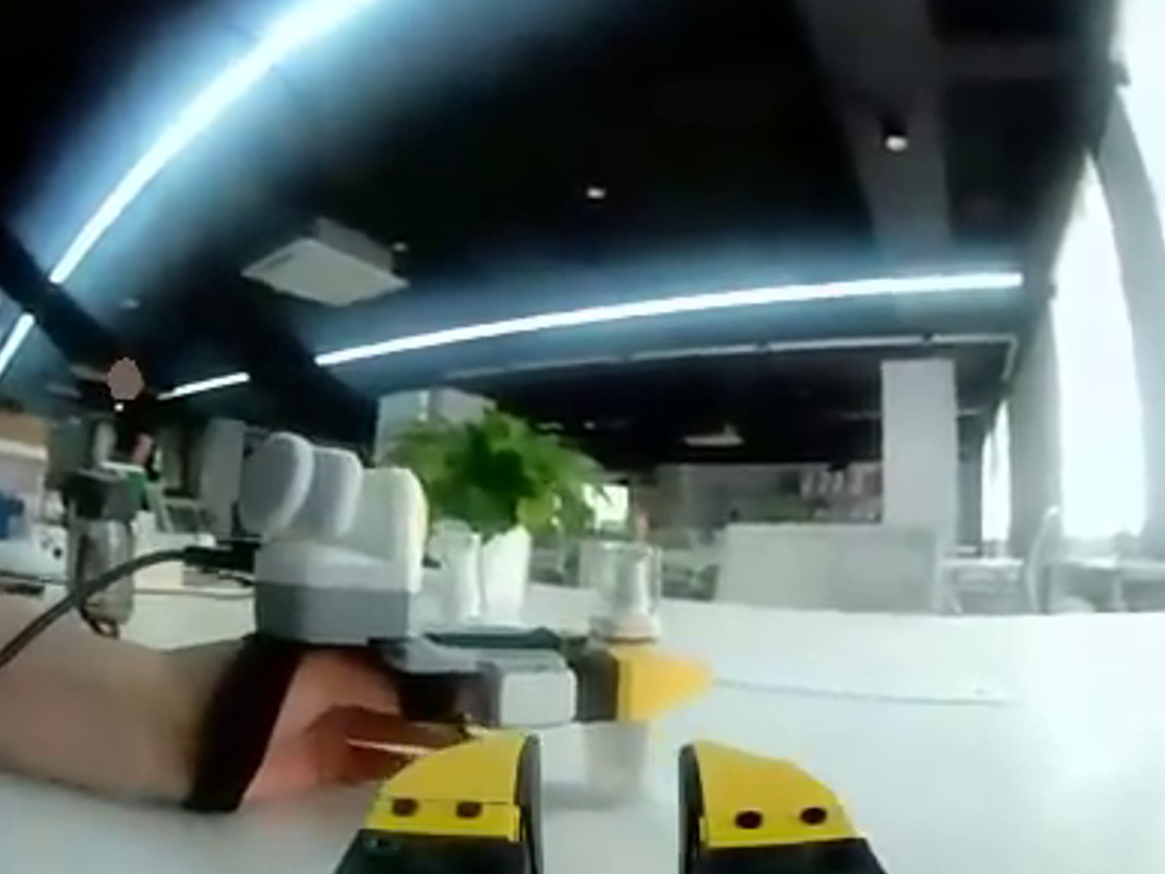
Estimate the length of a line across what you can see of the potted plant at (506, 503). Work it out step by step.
True size ≈ 25.0 cm
Endpoints: (456, 525), (597, 465)
Size in pixels = sqrt((597 - 456)^2 + (525 - 465)^2) = 153 px
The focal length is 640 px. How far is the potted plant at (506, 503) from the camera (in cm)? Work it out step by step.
Distance from the camera = focal length * true size / size in pixels = 640 * 25.0 / 153 = 104.6 cm
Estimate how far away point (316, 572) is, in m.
0.200
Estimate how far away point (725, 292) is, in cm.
417.3
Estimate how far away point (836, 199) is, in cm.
318.4
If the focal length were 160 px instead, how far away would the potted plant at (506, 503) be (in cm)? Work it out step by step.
Distance from the camera = focal length * true size / size in pixels = 160 * 25.0 / 153 = 26.1 cm
